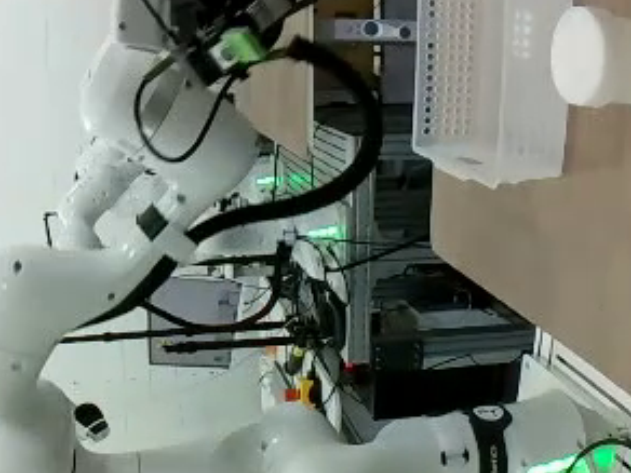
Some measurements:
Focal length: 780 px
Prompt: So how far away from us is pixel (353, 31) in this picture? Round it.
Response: Its depth is about 179 cm.

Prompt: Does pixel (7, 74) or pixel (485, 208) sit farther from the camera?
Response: Pixel (7, 74) lies farther out.

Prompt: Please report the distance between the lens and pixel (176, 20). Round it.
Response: 59 cm, roughly.

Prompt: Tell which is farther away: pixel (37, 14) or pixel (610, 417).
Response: It's pixel (37, 14).

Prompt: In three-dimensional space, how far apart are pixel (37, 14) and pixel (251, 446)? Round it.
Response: I get 386 cm.

